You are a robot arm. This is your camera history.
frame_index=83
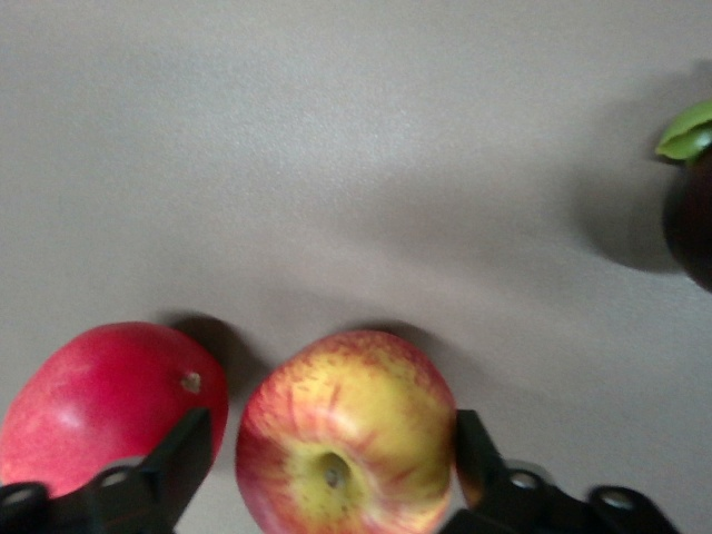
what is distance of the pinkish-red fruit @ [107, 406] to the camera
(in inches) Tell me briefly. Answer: Somewhere near 5.4 in.
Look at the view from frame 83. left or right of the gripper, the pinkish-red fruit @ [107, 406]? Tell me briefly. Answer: Left.
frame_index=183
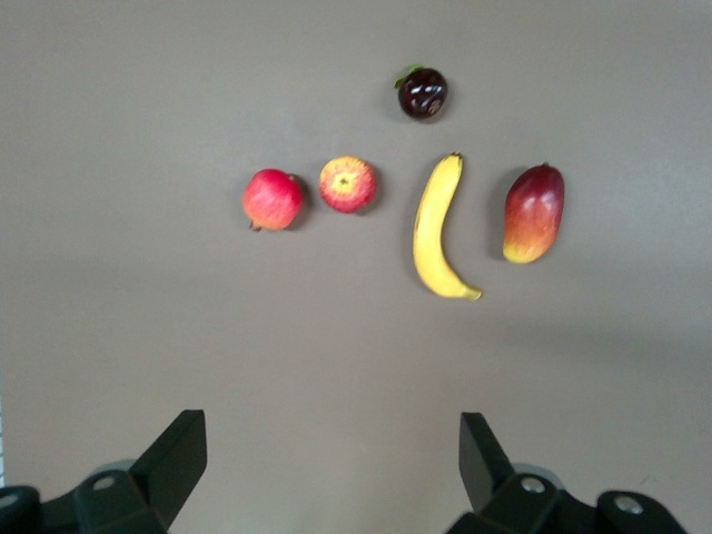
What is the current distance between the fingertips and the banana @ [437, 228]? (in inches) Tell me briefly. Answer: My estimate: 16.4 in.
